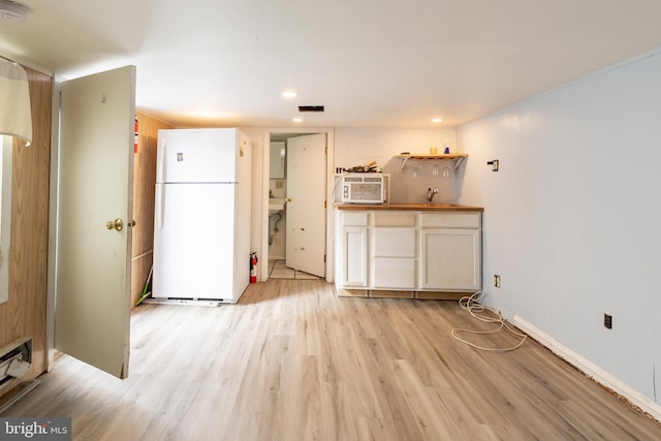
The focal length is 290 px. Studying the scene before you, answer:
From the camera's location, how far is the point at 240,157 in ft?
9.64

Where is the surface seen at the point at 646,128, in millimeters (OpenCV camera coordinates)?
(1682, -490, 1528)

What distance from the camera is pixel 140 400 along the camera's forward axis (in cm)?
149

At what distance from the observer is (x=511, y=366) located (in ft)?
6.12

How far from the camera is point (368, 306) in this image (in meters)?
2.91

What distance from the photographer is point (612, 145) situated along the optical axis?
1687mm

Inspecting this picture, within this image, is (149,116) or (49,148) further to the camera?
(149,116)

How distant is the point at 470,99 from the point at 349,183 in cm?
136

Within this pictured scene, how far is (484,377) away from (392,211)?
66.1 inches

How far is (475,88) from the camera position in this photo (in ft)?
7.13

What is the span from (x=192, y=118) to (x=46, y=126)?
152 cm

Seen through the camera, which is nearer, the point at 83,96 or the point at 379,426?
the point at 379,426

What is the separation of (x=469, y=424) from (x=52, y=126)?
112 inches

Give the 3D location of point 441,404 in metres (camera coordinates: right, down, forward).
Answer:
(0.58, 0.96, 1.49)

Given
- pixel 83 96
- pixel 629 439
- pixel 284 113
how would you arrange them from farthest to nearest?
pixel 284 113 > pixel 83 96 > pixel 629 439

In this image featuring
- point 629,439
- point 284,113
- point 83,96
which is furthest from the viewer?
point 284,113

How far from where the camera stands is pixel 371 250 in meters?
3.05

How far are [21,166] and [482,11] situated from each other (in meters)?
2.47

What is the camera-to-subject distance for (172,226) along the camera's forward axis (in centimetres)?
282

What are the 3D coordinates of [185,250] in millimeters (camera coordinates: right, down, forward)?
(-1431, 295, 2828)

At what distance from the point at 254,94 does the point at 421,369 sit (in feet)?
7.76

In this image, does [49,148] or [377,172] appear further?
[377,172]

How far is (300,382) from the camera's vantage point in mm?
1649
